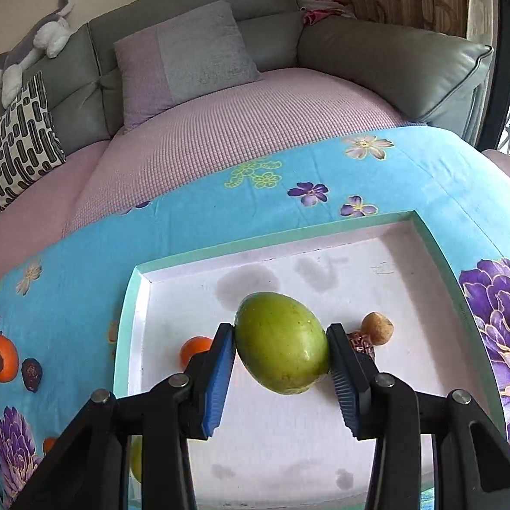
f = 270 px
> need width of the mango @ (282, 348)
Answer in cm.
4.0 cm wide.
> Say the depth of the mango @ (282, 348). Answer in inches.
3.9 in.
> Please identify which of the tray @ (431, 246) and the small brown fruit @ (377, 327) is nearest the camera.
It's the small brown fruit.
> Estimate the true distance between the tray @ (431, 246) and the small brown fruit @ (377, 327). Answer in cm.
It comes to 9.8 cm.
